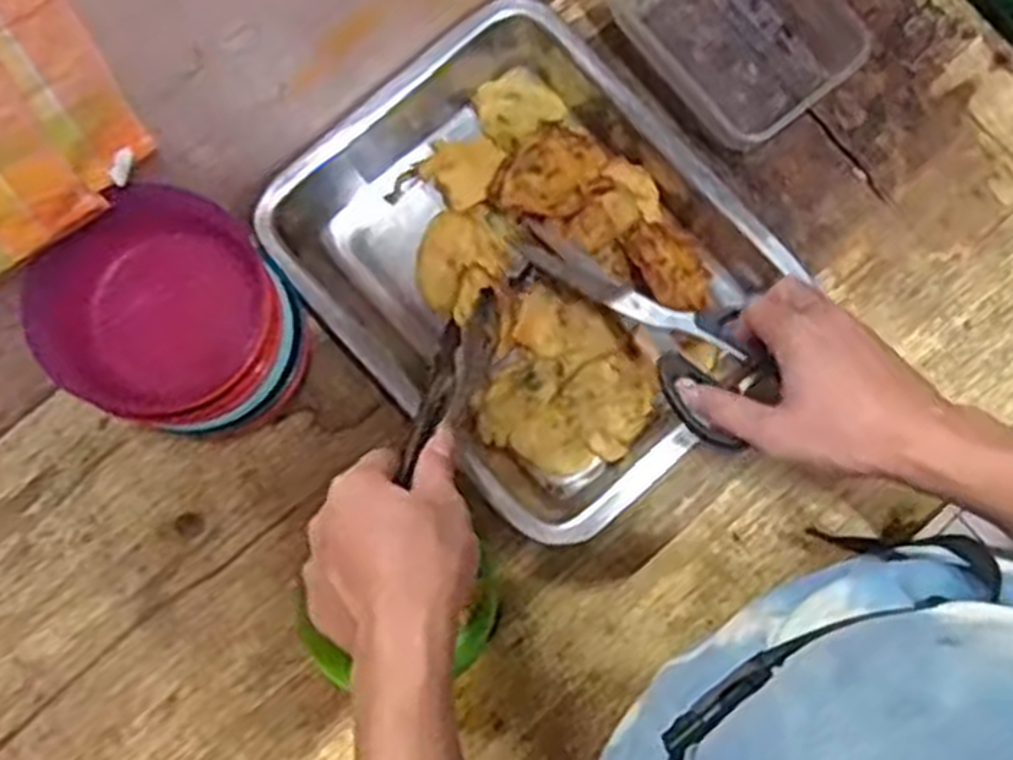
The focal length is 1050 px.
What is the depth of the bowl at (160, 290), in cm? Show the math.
Opposite edges: (17, 305), (271, 305)
True size ≈ 13.7 cm
Apparent size = 271 - 17 = 254 px
Depth = focal length * true size / apparent size = 1050 * 13.7 / 254 = 56.6 cm
